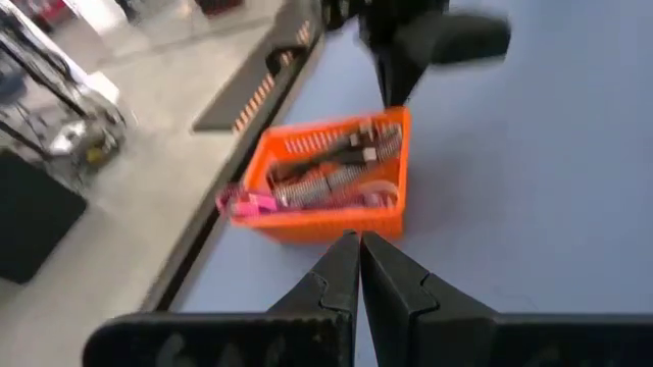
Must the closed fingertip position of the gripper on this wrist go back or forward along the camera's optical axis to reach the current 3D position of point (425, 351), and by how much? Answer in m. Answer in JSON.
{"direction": "back", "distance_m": 0.056}

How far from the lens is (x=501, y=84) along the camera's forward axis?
0.357 m

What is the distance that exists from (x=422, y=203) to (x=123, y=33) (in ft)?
19.396

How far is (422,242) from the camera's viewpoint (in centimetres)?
28.1

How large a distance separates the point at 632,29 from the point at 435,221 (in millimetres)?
295

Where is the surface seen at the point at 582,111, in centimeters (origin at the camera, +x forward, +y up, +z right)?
(29.9, 6.9, 23.1)

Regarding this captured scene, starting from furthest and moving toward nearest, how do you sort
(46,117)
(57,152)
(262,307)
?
1. (46,117)
2. (57,152)
3. (262,307)

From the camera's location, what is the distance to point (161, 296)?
1.109 feet

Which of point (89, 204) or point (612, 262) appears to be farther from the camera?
point (89, 204)

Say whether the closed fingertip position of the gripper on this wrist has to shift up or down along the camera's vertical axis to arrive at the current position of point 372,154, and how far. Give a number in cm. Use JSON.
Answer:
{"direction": "up", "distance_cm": 5.0}

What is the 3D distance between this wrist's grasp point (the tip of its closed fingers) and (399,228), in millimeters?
174

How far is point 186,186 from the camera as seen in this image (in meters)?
2.038

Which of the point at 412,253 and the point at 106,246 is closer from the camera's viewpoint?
the point at 412,253

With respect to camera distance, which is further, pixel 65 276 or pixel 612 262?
pixel 65 276

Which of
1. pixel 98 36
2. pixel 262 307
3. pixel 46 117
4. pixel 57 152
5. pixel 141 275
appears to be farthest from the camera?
pixel 98 36

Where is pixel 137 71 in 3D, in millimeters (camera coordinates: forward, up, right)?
(3687, 1294, -2164)

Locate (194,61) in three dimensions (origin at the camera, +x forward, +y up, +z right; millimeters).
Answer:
(3255, 1240, -1338)

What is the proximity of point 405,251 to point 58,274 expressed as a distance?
242.2cm

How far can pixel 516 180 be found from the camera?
0.281 metres

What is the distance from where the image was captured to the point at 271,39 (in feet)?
9.412

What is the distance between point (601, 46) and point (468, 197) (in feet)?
0.737

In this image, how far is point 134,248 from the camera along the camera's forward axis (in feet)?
6.083

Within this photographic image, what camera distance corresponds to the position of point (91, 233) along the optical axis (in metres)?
2.099

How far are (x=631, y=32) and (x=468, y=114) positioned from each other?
0.592 ft

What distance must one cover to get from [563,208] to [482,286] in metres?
0.090

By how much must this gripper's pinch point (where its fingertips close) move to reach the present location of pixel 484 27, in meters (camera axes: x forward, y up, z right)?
(0.095, 0.119, 0.087)

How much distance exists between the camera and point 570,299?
21.7 cm
